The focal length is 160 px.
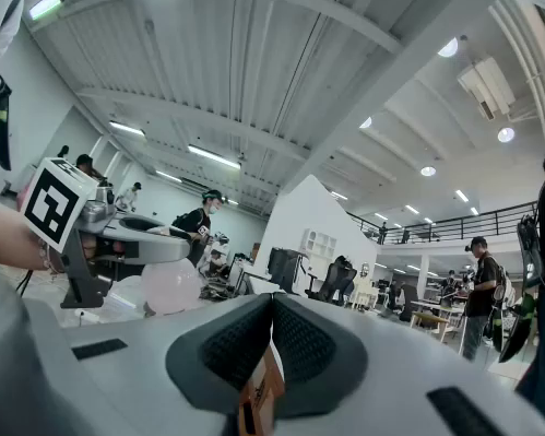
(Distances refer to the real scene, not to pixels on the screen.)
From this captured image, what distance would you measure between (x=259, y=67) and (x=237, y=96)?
707mm

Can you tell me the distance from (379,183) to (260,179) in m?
6.799

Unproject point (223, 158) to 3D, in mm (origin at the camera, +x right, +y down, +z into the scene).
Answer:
(-983, -1172, 3100)

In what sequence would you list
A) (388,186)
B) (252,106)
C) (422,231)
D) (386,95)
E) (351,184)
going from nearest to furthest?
(386,95), (252,106), (422,231), (388,186), (351,184)

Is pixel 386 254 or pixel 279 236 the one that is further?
pixel 386 254

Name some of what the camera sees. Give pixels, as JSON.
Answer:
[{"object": "held bottle", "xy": [173, 286]}]

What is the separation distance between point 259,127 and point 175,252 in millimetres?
2675

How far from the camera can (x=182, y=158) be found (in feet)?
13.586

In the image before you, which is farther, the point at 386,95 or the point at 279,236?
the point at 279,236

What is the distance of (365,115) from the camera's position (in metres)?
1.315

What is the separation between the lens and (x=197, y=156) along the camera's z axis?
4173 millimetres

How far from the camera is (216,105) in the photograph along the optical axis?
2169 millimetres

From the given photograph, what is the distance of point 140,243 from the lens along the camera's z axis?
0.142 metres

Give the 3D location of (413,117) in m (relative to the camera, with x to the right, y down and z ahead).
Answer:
(4.615, -3.253, 3.862)

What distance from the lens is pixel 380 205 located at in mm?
7768

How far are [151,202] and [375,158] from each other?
945.6 centimetres

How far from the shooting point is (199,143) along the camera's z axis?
3.441 metres

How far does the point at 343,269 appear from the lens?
2280 millimetres
